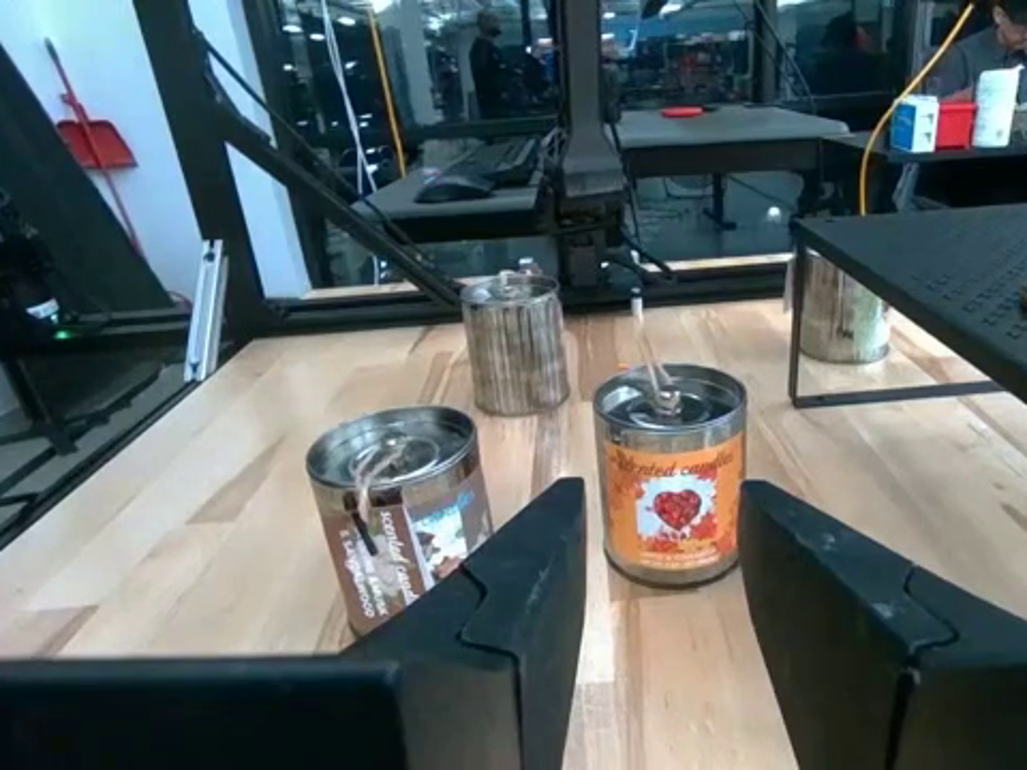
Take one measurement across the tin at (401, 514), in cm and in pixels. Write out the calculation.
Physical size ≈ 6.8 cm
Endpoints: (326, 535), (484, 493)
Size in the image = sqrt((484 - 326)^2 + (535 - 493)^2) = 163 px
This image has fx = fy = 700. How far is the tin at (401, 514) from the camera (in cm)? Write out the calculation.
Distance = focal length * physical size / size in the image = 700 * 6.8 / 163 = 29.2 cm
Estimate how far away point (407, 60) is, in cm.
317.7
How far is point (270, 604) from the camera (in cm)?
36.0
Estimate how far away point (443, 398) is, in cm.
58.9
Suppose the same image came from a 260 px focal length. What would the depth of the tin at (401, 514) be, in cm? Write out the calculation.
Distance = focal length * physical size / size in the image = 260 * 6.8 / 163 = 10.8 cm
